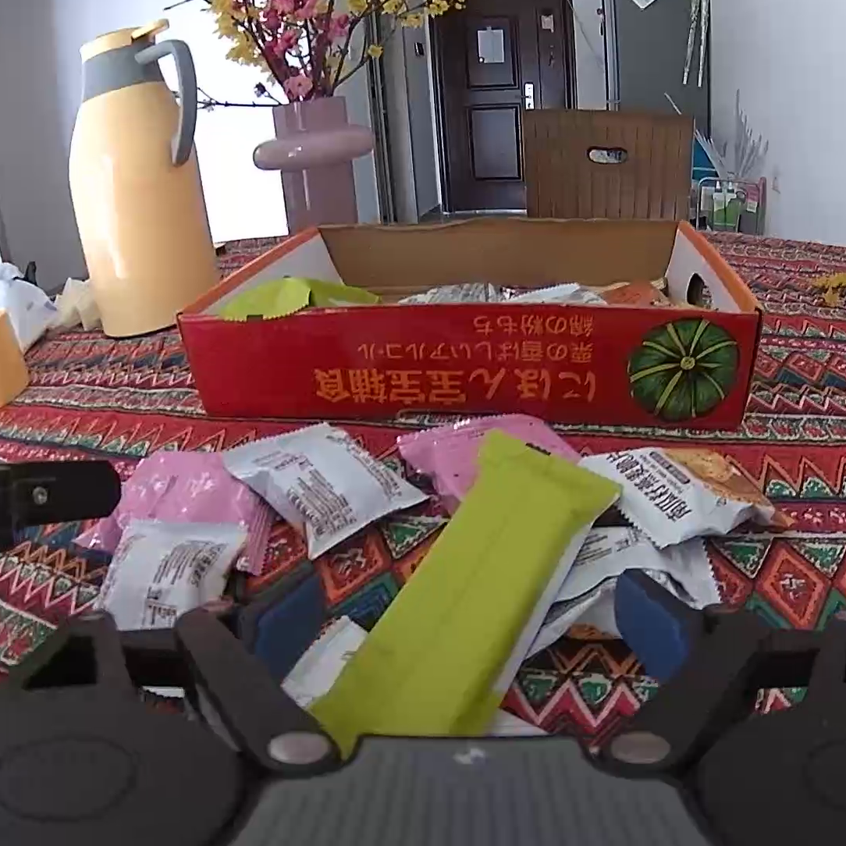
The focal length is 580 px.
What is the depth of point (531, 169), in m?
1.227
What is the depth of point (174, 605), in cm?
18.4
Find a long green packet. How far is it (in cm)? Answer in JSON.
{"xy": [479, 596], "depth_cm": 16.4}
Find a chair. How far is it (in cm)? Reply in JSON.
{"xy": [603, 165], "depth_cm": 118.5}
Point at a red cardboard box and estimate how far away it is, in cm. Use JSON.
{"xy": [470, 370], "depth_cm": 29.9}
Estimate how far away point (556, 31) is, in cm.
379.6
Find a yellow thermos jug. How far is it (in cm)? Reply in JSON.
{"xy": [139, 190], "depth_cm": 43.7}
